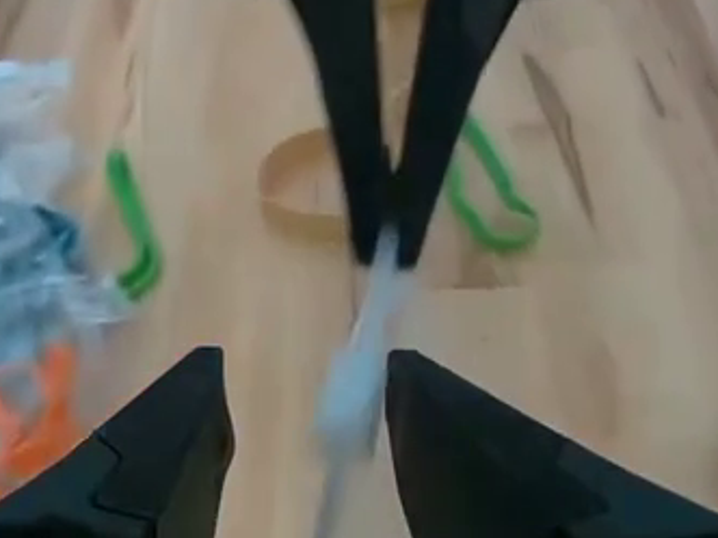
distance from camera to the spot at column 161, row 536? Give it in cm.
5.9

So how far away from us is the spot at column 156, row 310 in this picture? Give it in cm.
26.9

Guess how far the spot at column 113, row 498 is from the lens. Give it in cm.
5.9

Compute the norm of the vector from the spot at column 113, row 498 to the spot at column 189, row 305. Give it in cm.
21.6

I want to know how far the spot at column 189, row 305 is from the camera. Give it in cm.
27.0

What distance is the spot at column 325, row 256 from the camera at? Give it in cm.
27.9

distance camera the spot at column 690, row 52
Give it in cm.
32.7

